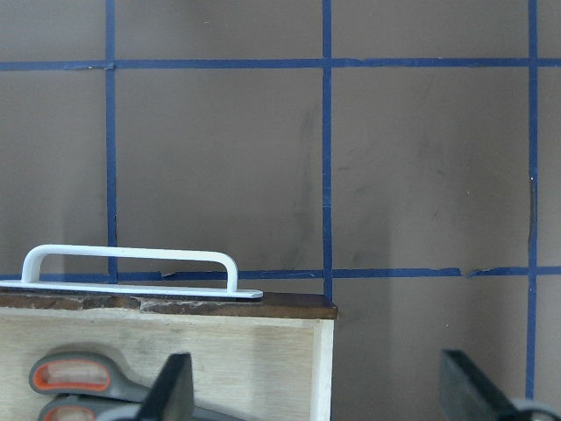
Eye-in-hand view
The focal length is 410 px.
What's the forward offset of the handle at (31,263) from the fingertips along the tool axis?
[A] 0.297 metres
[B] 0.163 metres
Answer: B
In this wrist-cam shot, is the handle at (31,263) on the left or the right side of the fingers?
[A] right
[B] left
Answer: B
